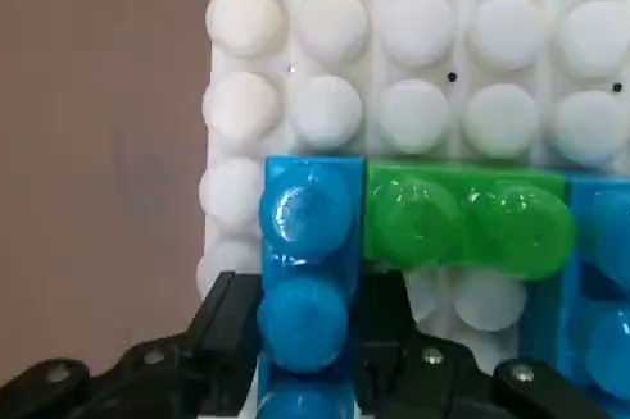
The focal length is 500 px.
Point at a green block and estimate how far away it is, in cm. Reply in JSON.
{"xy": [466, 218], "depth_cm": 14.6}
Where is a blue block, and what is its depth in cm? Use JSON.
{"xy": [302, 249], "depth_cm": 12.5}
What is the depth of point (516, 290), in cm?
17.9
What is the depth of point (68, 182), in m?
0.224
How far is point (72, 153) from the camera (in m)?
0.223
